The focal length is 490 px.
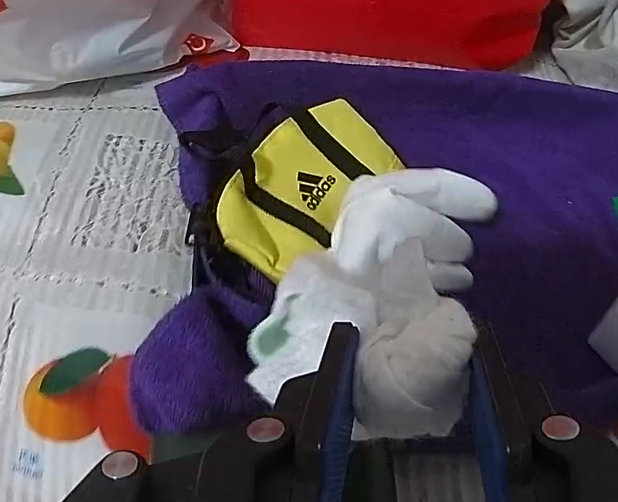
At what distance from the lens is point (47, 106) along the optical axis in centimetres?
28.9

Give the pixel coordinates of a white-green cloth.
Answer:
[300,329]

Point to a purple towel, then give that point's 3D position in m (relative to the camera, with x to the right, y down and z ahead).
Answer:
[543,147], at (0.156, -0.069, 0.293)

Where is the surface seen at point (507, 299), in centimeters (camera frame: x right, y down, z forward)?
(10.2, 2.6, 23.6)

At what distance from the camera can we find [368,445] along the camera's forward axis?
0.475 feet

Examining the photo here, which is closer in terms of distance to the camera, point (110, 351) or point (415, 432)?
point (415, 432)

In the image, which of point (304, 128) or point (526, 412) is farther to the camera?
point (304, 128)

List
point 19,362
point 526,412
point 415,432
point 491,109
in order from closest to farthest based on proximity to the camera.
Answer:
point 526,412
point 415,432
point 19,362
point 491,109

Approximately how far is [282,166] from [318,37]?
14.3 cm

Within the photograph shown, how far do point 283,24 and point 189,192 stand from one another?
0.168 meters

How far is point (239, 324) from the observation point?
20.2 cm

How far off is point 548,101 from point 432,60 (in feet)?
0.302

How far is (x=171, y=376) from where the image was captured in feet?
0.570

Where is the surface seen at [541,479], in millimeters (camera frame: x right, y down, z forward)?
(37, 40, 69)

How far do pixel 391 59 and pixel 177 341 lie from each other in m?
0.258

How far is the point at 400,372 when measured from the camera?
0.360 ft

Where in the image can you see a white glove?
(417, 250)

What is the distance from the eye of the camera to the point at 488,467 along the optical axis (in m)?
0.079

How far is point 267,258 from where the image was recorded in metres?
0.205

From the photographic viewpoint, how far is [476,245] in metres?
0.252
